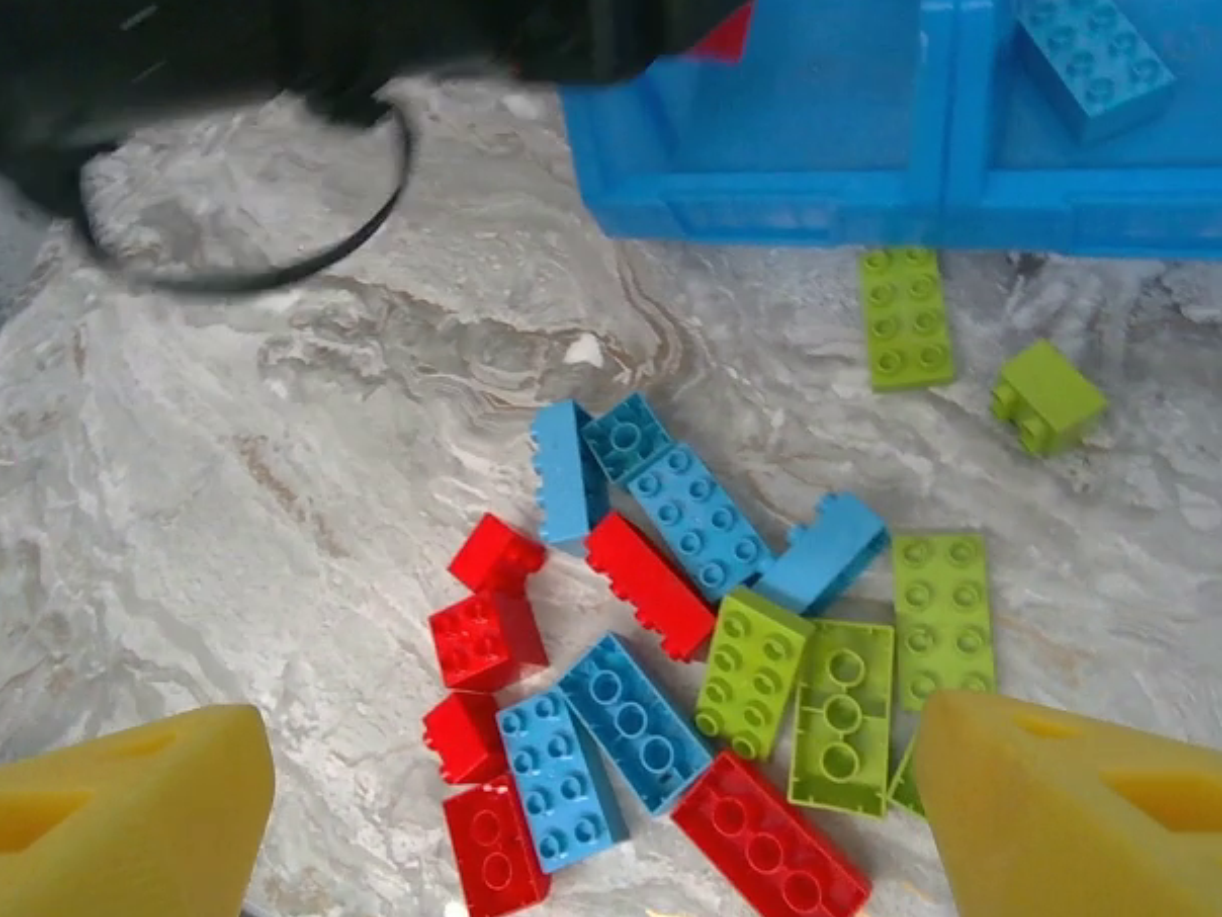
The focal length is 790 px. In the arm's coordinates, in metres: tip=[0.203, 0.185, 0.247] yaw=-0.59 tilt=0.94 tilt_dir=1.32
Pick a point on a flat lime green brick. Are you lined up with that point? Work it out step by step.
Flat lime green brick: at (905, 318)
Spot straight below the gripper: (845, 767)
Offset right in the image ≈ 0.048 m
Offset up in the image ≈ 0.171 m
Image right, in the arm's axes = (cos(yaw), sin(yaw)) = (cos(-0.59), sin(-0.59)) = (0.831, -0.556)
Image up, in the arm's axes = (-sin(yaw), cos(yaw)) = (0.556, 0.831)
Move = offset right · image right + offset up · image up = 0.048 · (0.831, -0.556) + 0.171 · (0.556, 0.831) = (0.135, 0.115) m
New position = tip + move = (0.203, 0.185) + (0.135, 0.115) = (0.338, 0.300) m
Distance to move = √(0.135² + 0.115²) = 0.177 m
Lined up (within 0.02 m)? 0.177 ≥ 0.02, so no
